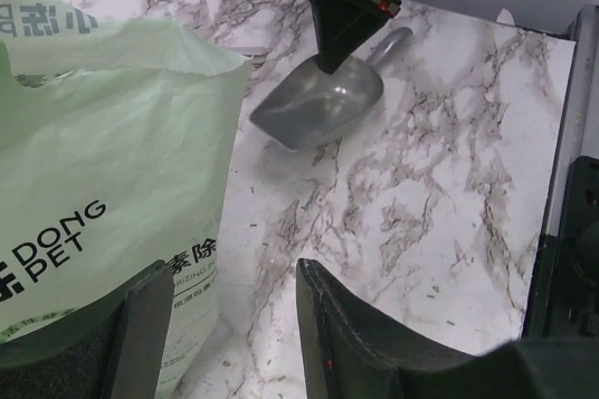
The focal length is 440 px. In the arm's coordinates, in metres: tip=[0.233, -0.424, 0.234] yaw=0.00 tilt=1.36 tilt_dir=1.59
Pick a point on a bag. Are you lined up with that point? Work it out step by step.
Bag: at (45, 183)
Spot straight below the gripper: (257, 369)
Error right in the image ≈ -0.061 m
Error up in the image ≈ 0.023 m
Image right, in the arm's axes = (cos(yaw), sin(yaw)) = (cos(0.00), sin(0.00)) = (1.000, 0.000)
Image up, in the arm's axes = (-sin(yaw), cos(yaw)) = (0.000, 1.000)
Move = error right · image right + error up · image up = -0.061 · (1.000, 0.000) + 0.023 · (0.000, 1.000) = (-0.061, 0.023) m
Target = tip + move = (0.233, -0.424) + (-0.061, 0.023) = (0.172, -0.401) m
Distance to move = √((-0.061)² + 0.023²) = 0.065 m
Lined up (within 0.02 m)? 0.065 ≥ 0.02, so no
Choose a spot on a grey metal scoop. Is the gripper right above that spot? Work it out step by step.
Grey metal scoop: at (313, 105)
Spot straight below the gripper: (257, 369)
Error right in the image ≈ 0.058 m
Error up in the image ≈ 0.245 m
Image right, in the arm's axes = (cos(yaw), sin(yaw)) = (cos(0.00), sin(0.00)) = (1.000, 0.000)
Image up, in the arm's axes = (-sin(yaw), cos(yaw)) = (0.000, 1.000)
Move = error right · image right + error up · image up = 0.058 · (1.000, 0.000) + 0.245 · (0.000, 1.000) = (0.058, 0.245) m
Target = tip + move = (0.233, -0.424) + (0.058, 0.245) = (0.291, -0.179) m
Distance to move = √(0.058² + 0.245²) = 0.252 m
Lined up (within 0.02 m)? 0.252 ≥ 0.02, so no
